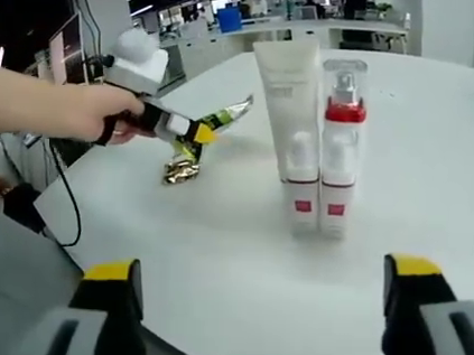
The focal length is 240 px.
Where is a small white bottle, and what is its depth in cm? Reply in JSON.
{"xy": [303, 153], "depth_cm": 18.5}
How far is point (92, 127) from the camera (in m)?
0.206
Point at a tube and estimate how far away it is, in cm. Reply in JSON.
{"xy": [288, 64], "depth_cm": 19.3}
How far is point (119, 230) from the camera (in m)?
0.276
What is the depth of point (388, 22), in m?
2.607
